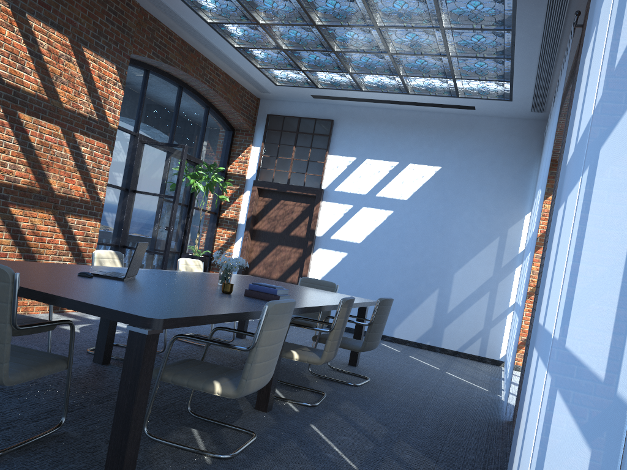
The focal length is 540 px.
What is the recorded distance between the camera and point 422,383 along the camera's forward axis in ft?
20.3

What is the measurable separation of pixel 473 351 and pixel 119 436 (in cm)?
726

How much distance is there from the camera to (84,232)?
6.70 metres

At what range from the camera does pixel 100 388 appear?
3911mm

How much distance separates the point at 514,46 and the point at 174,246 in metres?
6.08

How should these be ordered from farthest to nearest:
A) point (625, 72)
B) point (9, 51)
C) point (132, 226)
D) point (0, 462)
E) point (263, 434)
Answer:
point (132, 226) → point (9, 51) → point (263, 434) → point (0, 462) → point (625, 72)

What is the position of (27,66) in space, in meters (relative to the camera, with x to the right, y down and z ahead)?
(-2.94, -1.96, 5.58)

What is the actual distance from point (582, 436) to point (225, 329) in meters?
2.72

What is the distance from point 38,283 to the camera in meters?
2.88

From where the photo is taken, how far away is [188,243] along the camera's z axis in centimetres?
977

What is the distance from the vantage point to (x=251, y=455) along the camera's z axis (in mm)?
3170

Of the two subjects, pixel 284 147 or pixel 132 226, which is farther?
pixel 284 147

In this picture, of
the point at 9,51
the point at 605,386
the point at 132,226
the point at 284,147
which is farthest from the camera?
the point at 284,147

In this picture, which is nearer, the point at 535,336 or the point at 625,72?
the point at 625,72

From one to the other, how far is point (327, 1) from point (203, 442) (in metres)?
4.88

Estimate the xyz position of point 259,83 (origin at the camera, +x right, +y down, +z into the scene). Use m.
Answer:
(-0.93, -3.00, 9.40)

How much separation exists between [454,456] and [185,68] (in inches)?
263

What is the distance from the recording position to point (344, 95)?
9.24 m

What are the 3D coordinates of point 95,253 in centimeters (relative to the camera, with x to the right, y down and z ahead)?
(-195, -3, 487)

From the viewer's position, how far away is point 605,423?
3.06ft

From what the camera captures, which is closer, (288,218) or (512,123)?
(512,123)

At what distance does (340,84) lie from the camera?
8.76 meters

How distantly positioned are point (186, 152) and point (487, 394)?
16.9ft
